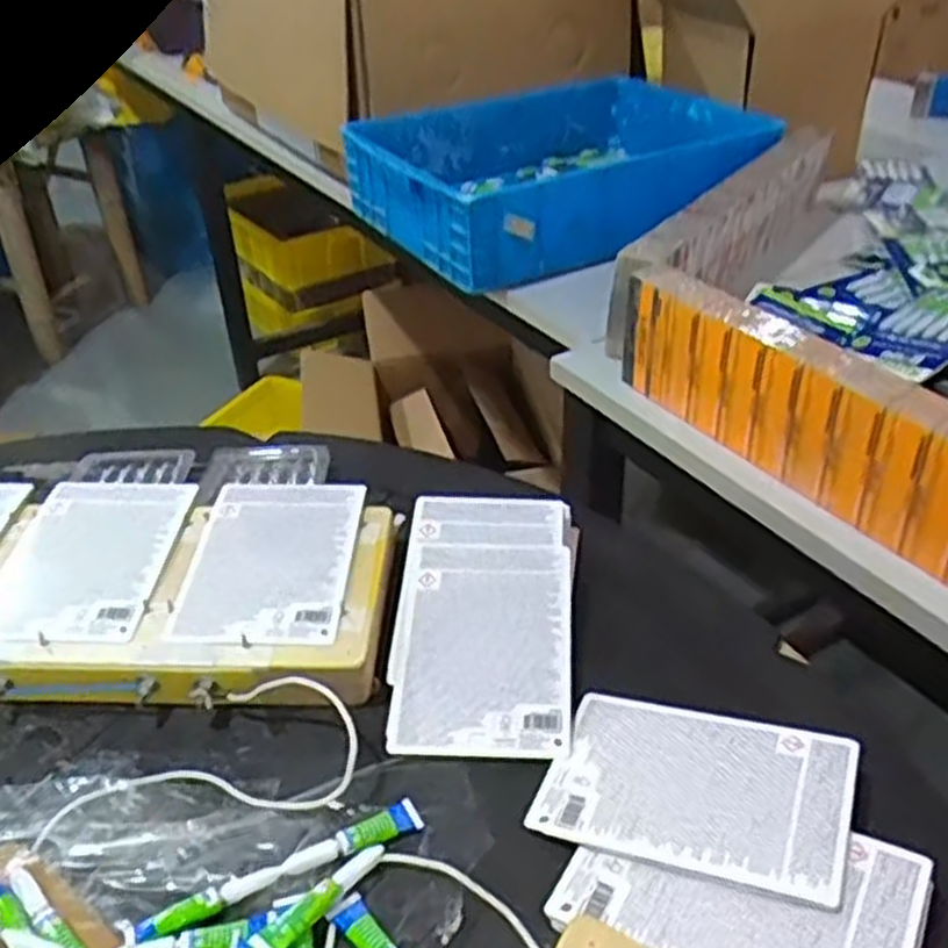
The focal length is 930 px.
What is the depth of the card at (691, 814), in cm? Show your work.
Endpoints: (549, 767), (848, 842)
Real size ≈ 18.0 cm
Size in the image = √((848 − 549)² + (842 − 767)²) = 308 px
Distance from the camera = focal length × real size ÷ size in the image = 930 × 18.0 ÷ 308 = 54.4 cm
